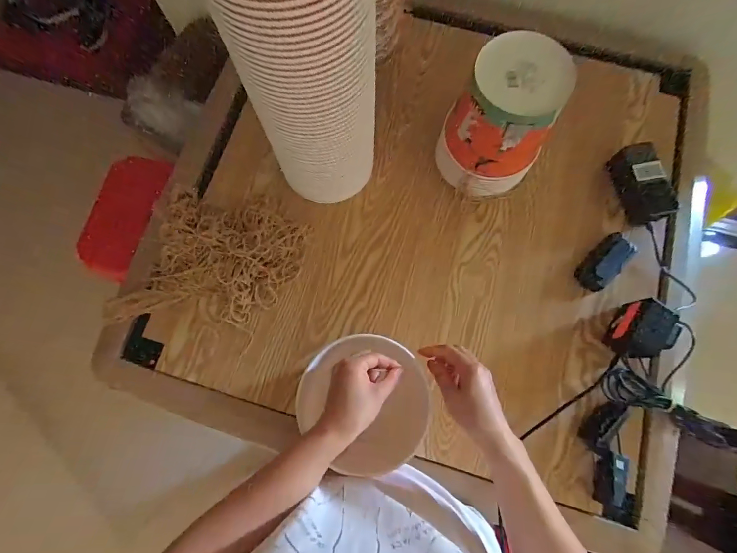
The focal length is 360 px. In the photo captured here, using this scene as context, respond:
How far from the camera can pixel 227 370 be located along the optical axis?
1.862 ft

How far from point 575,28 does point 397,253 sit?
0.625m

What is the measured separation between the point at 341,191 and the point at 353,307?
0.667 ft

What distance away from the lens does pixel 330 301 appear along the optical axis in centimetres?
59.6

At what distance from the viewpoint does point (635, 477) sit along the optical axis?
1.754 feet

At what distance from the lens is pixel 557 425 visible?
0.557 metres

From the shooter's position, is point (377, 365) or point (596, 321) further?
point (596, 321)

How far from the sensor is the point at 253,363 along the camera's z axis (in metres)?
0.572

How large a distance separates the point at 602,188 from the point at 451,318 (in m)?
0.376

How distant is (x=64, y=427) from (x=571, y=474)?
0.807m

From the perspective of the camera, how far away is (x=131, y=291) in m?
0.591

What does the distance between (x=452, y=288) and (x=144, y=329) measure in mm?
512

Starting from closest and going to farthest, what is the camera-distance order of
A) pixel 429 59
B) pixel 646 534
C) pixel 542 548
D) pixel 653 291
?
pixel 542 548
pixel 646 534
pixel 653 291
pixel 429 59

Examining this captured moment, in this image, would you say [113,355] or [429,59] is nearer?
[113,355]

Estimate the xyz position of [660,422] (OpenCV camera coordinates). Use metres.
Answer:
(0.450, 0.225, 0.550)

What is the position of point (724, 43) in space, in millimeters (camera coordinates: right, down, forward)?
(1262, -827, 1264)

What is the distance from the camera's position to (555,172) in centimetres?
66.2

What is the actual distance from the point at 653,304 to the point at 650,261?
132mm

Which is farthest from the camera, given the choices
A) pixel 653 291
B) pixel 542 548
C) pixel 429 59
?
pixel 429 59

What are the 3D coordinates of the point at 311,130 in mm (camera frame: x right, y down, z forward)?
(-83, -215, 524)

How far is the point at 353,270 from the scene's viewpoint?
0.610m

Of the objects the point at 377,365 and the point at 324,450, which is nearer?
the point at 324,450

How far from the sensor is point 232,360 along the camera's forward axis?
1.868 feet
